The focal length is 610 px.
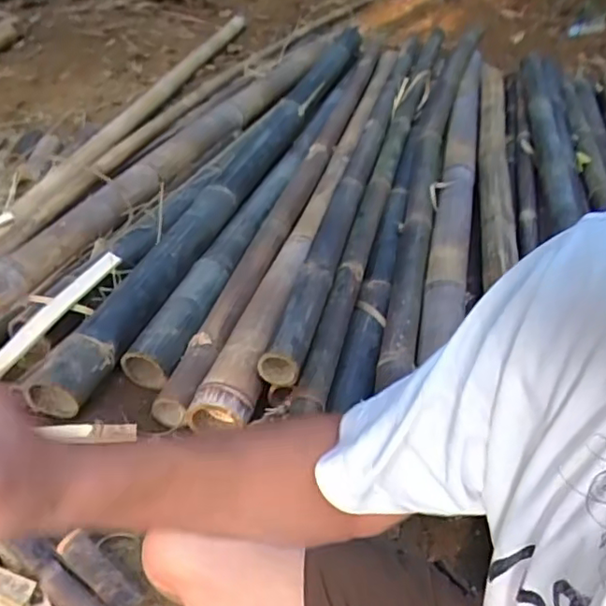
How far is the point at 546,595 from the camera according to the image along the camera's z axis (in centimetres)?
30.3

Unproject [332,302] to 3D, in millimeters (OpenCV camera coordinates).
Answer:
(58, -1, 1196)

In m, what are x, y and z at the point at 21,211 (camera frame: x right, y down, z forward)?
(-0.691, -0.223, 1.488)

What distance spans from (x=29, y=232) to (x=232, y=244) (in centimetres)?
49.3

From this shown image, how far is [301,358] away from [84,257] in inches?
23.54

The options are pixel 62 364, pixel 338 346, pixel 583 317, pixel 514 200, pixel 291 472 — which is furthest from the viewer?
pixel 514 200

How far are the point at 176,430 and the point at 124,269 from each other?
15.53 inches

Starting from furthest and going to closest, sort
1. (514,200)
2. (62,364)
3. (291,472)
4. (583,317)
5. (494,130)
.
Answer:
(494,130) → (514,200) → (62,364) → (291,472) → (583,317)

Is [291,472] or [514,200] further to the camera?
[514,200]

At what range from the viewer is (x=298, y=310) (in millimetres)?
1123

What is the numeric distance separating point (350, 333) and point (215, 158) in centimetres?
87.7

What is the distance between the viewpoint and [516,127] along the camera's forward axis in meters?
2.014

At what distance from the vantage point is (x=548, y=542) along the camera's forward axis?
0.972 ft

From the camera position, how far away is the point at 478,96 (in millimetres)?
2189

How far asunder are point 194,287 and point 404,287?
434mm

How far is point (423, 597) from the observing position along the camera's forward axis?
55.8 centimetres

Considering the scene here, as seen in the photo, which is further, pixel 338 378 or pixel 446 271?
pixel 446 271

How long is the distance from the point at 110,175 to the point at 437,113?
1.071 meters

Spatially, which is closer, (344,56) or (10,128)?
(10,128)

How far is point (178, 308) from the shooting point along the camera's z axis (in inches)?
47.81

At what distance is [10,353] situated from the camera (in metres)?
1.031

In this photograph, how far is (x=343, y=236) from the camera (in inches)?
53.75

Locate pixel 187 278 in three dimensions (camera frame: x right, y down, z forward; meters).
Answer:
(-0.244, -0.052, 1.284)
